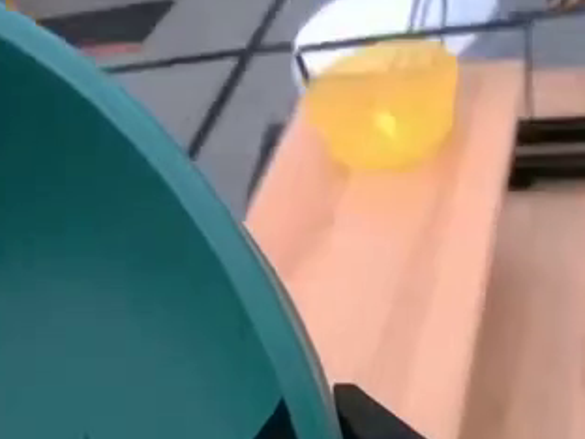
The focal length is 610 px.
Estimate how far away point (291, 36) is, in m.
2.607
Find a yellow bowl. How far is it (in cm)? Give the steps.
Position in the image: (381, 96)
Edge pixels: (308, 109), (454, 101)
Size in the image = sqrt((454 - 308)^2 + (109 - 101)^2) = 146 px
True size ≈ 11.7 cm
Depth = focal length * true size / size in the image = 610 * 11.7 / 146 = 48.9 cm
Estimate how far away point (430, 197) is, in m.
0.441
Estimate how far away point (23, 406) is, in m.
0.144
